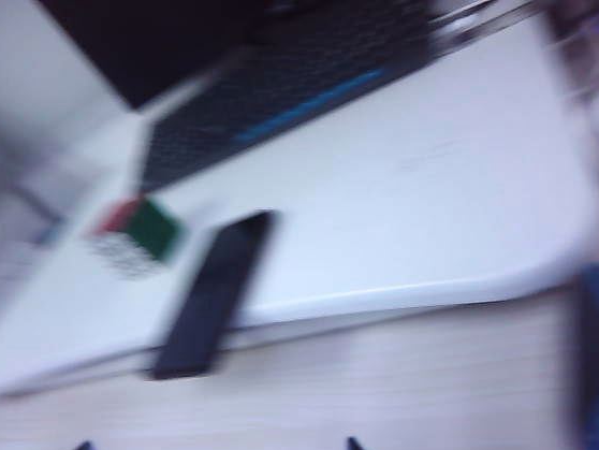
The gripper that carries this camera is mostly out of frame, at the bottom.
To get my fingers lined up with the phone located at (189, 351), which way and how far do I move sideways?
Answer: About 4.9 centimeters left.
